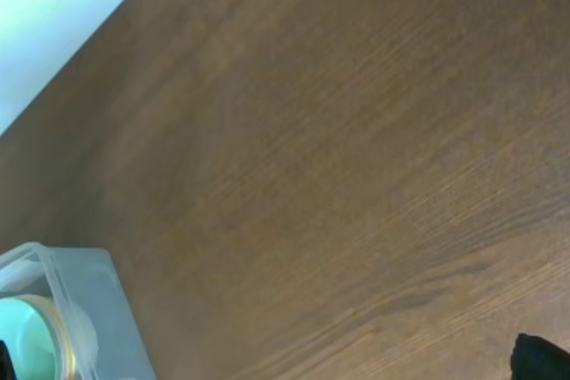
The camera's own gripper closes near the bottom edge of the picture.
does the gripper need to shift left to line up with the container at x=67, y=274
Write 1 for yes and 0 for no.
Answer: 1
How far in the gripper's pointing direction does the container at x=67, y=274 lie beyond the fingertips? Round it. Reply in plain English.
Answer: 12 inches or so.
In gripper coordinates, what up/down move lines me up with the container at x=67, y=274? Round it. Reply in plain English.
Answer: Shift 7 inches down.
